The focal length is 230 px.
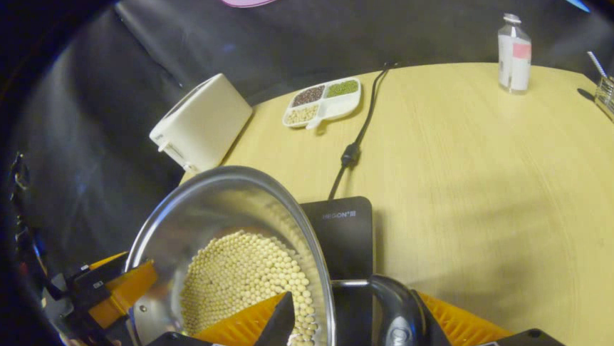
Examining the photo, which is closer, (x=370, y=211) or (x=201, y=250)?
(x=370, y=211)

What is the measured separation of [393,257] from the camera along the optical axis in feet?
0.67

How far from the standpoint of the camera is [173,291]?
223 millimetres

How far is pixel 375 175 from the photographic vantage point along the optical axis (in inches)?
11.14

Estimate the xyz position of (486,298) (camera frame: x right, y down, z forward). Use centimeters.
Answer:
(16.0, 12.6, 12.9)

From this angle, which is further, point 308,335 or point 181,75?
point 181,75

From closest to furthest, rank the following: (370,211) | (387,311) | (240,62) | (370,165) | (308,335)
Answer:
(387,311) → (308,335) → (370,211) → (370,165) → (240,62)

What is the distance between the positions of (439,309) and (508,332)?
0.05 m

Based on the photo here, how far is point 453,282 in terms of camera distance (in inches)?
6.18

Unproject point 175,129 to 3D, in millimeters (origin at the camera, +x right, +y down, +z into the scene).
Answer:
(-239, -96, 356)

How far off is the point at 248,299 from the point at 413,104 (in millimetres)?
398

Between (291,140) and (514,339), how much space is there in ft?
1.35

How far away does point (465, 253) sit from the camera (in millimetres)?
169

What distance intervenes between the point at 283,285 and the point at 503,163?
299 mm

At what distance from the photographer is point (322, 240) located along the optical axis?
191mm

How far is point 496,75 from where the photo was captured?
0.32 meters

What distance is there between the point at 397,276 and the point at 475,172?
16.9 centimetres

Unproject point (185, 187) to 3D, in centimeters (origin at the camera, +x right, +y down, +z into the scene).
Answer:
(-14.2, 1.4, 23.8)

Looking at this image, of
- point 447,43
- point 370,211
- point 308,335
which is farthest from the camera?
point 447,43

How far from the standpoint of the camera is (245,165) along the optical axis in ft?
1.38

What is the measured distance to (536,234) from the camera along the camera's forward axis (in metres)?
0.14

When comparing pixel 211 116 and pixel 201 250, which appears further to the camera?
pixel 211 116

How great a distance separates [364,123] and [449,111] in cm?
14.3
